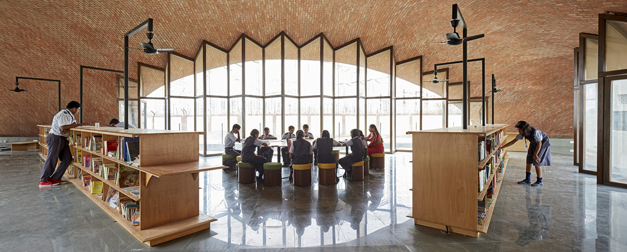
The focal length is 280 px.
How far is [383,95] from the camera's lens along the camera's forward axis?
11750 mm

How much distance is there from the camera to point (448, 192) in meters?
3.41

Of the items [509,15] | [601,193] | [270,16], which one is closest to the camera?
[601,193]

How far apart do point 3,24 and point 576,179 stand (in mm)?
17773

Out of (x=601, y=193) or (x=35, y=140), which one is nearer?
(x=601, y=193)

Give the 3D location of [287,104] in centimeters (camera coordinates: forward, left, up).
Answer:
(1122, 103, 86)

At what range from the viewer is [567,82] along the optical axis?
42.0 ft

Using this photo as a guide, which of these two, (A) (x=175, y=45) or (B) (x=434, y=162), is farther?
(A) (x=175, y=45)

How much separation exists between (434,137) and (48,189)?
23.6 feet

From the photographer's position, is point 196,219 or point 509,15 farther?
point 509,15

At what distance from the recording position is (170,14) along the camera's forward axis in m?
9.21

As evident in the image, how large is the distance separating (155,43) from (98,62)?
9.95ft

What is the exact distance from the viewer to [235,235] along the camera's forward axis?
3396 mm

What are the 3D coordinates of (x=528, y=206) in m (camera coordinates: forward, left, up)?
(4.55, -3.47, -1.30)

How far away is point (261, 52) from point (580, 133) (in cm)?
1039

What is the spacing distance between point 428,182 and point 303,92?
8.27 metres

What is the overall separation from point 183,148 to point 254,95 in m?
7.55

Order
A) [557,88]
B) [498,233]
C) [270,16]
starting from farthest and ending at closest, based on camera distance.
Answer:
1. [557,88]
2. [270,16]
3. [498,233]

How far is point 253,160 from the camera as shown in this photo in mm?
6156

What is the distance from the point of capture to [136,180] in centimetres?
385

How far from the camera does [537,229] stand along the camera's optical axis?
141 inches

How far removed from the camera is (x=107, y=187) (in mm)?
4512

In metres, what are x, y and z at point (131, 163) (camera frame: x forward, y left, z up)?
(3.49, 2.25, -0.46)
